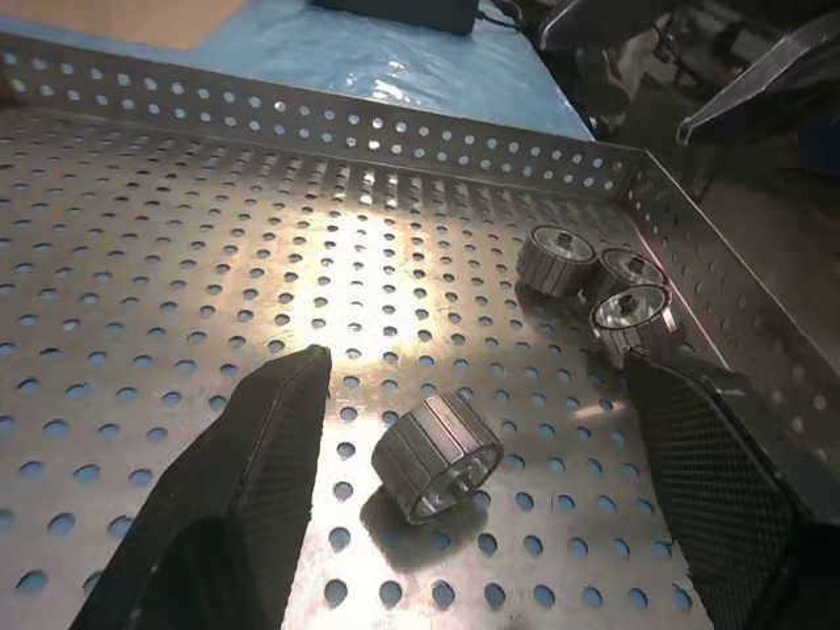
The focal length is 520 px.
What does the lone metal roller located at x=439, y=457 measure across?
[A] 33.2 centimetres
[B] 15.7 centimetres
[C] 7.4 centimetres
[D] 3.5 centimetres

D

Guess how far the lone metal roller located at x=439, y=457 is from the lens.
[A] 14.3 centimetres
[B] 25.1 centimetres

A

